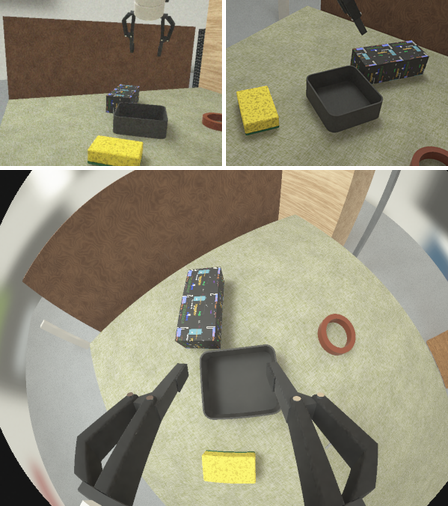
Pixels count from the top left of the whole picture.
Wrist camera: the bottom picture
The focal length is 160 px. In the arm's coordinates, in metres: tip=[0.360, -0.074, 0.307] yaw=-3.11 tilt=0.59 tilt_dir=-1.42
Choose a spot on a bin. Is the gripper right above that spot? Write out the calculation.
Bin: at (237, 382)
Spot straight below the gripper: (241, 381)
Error right in the image ~ -0.009 m
Error up in the image ~ -0.005 m
Image right, in the arm's axes = (cos(yaw), sin(yaw)) = (cos(-3.11), sin(-3.11)) = (-1.000, -0.032)
Image up, in the arm's axes = (-sin(yaw), cos(yaw)) = (0.032, -1.000)
Move = error right * image right + error up * image up = -0.009 * (-1.000, -0.032) + (-0.005) * (0.032, -1.000) = (0.009, 0.005) m
Target = tip + move = (0.360, -0.074) + (0.009, 0.005) = (0.369, -0.069) m
Length of the move = sqrt(0.009**2 + 0.005**2) = 0.010 m
Lined up (within 0.02 m)? 0.010 < 0.02, so yes
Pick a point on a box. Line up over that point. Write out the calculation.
Box: at (201, 309)
Spot straight below the gripper: (241, 381)
Error right in the image ~ -0.080 m
Error up in the image ~ 0.150 m
Image right, in the arm's axes = (cos(yaw), sin(yaw)) = (cos(-3.11), sin(-3.11)) = (-1.000, -0.032)
Image up, in the arm's axes = (-sin(yaw), cos(yaw)) = (0.032, -1.000)
Move = error right * image right + error up * image up = -0.080 * (-1.000, -0.032) + 0.150 * (0.032, -1.000) = (0.085, -0.147) m
Target = tip + move = (0.360, -0.074) + (0.085, -0.147) = (0.445, -0.221) m
Length of the move = sqrt(0.085**2 + (-0.147)**2) = 0.170 m
Lined up already (within 0.02 m)? 0.170 >= 0.02, so no
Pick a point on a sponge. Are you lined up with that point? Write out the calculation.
Sponge: at (229, 466)
Spot straight below the gripper: (241, 381)
Error right in the image ~ -0.029 m
Error up in the image ~ -0.193 m
Image right, in the arm's axes = (cos(yaw), sin(yaw)) = (cos(-3.11), sin(-3.11)) = (-1.000, -0.032)
Image up, in the arm's axes = (-sin(yaw), cos(yaw)) = (0.032, -1.000)
Move = error right * image right + error up * image up = -0.029 * (-1.000, -0.032) + (-0.193) * (0.032, -1.000) = (0.023, 0.194) m
Target = tip + move = (0.360, -0.074) + (0.023, 0.194) = (0.383, 0.120) m
Length of the move = sqrt(0.023**2 + 0.194**2) = 0.195 m
Lined up (within 0.02 m)? 0.195 >= 0.02, so no
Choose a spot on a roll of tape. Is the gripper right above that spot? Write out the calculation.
Roll of tape: at (345, 326)
Spot straight below the gripper: (241, 381)
Error right in the image ~ 0.279 m
Error up in the image ~ 0.110 m
Image right, in the arm's axes = (cos(yaw), sin(yaw)) = (cos(-3.11), sin(-3.11)) = (-1.000, -0.032)
Image up, in the arm's axes = (-sin(yaw), cos(yaw)) = (0.032, -1.000)
Move = error right * image right + error up * image up = 0.279 * (-1.000, -0.032) + 0.110 * (0.032, -1.000) = (-0.275, -0.119) m
Target = tip + move = (0.360, -0.074) + (-0.275, -0.119) = (0.085, -0.193) m
Length of the move = sqrt((-0.275)**2 + (-0.119)**2) = 0.300 m
Lined up (within 0.02 m)? 0.300 >= 0.02, so no
